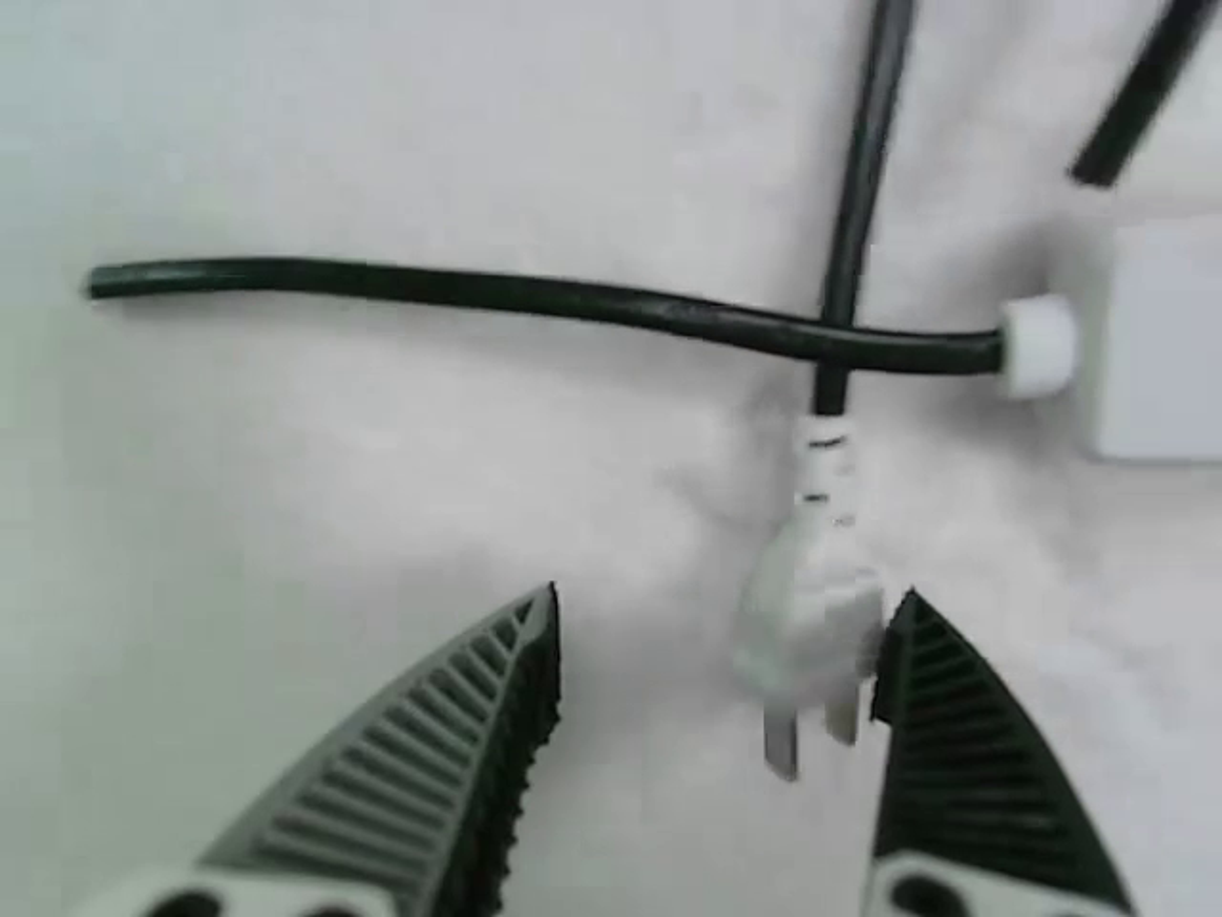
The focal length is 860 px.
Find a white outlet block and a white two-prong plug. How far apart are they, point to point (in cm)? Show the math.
White outlet block: at (1165, 342), depth ≈ 10.7 cm
White two-prong plug: at (812, 621), depth ≈ 12.9 cm
Gap across the image ≈ 5.4 cm
Depth gap = 12.9 - 10.7 = 2.2 cm
Straight-line distance = √(gap across the image² + depth gap²) = √(5.4² + 2.2²) = 5.8 cm
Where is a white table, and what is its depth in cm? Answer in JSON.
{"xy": [285, 497], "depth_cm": 15.9}
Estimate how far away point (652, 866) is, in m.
0.172
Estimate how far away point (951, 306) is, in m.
0.132
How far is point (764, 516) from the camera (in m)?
0.146
